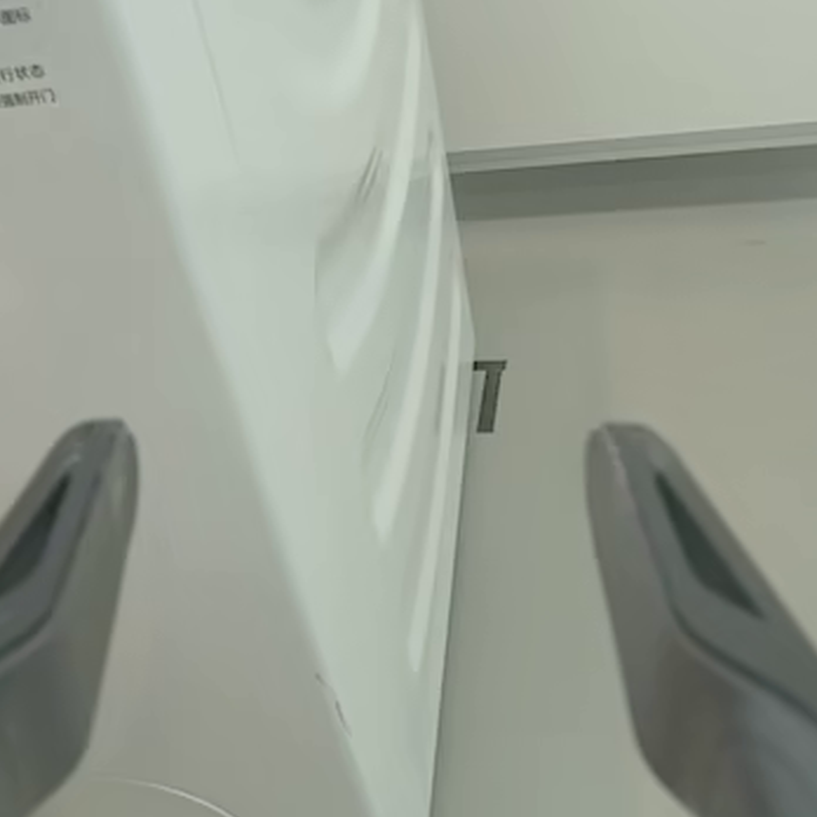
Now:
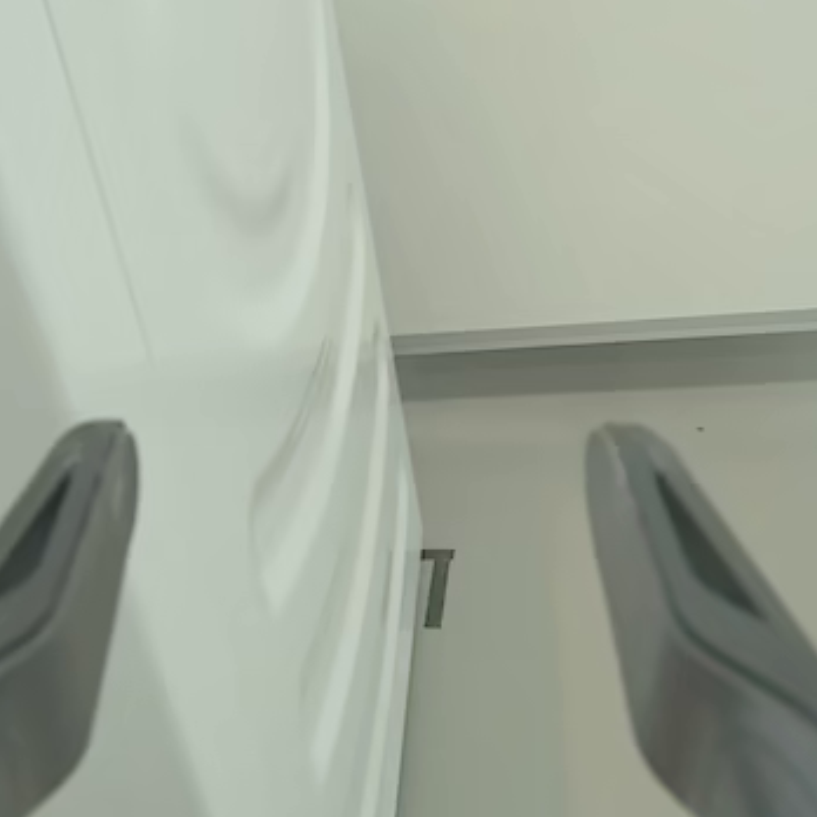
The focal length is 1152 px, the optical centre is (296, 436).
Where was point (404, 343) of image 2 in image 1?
[458, 159]
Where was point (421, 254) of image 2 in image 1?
[472, 70]
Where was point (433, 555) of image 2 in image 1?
[485, 365]
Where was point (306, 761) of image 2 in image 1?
[366, 526]
